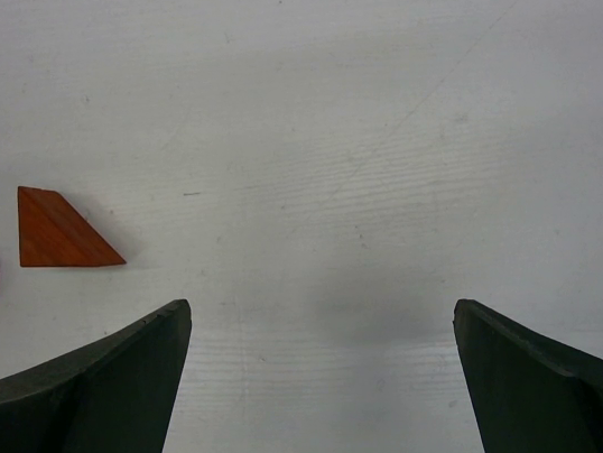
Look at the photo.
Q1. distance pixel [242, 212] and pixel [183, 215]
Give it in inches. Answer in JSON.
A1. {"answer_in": 1.3}

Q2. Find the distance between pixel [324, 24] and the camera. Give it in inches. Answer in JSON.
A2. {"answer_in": 9.2}

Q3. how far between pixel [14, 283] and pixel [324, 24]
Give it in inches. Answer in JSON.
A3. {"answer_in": 8.6}

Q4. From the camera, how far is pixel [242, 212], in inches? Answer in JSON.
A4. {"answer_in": 9.4}

